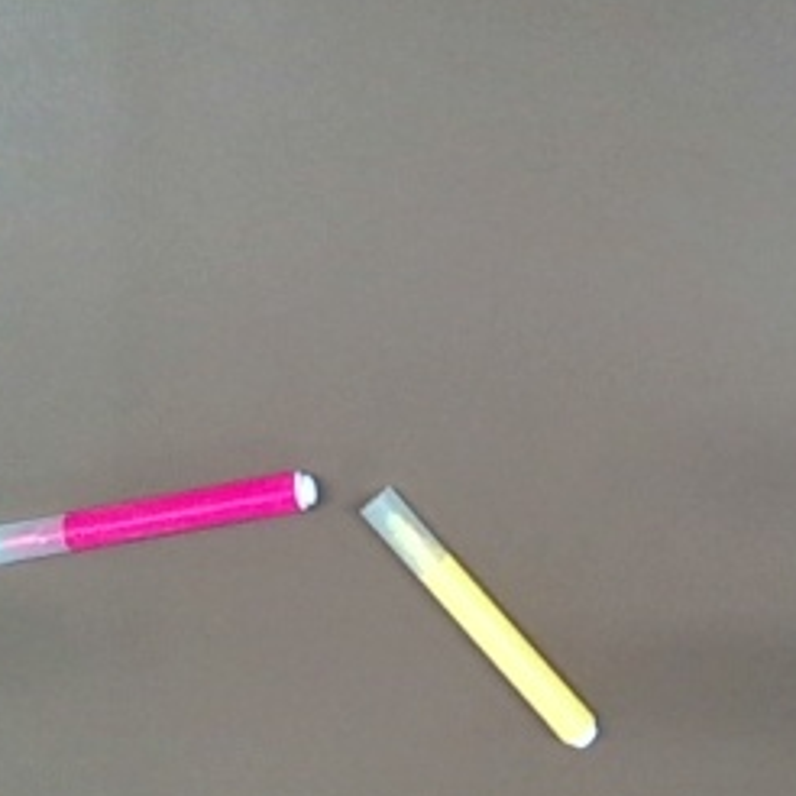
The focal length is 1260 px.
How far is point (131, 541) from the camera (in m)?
0.494
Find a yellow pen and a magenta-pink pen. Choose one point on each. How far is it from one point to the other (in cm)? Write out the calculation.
Yellow pen: pixel (480, 622), depth ≈ 49.6 cm
Magenta-pink pen: pixel (143, 519), depth ≈ 48.6 cm
Offset in the image plane ≈ 13.7 cm
Depth offset = 49.6 - 48.6 = 1.0 cm
Straight-line distance = sqrt(offset in the image plane^2 + depth offset^2) = sqrt(13.7^2 + 1.0^2) = 13.7 cm
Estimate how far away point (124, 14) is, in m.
0.452
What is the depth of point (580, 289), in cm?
47.7
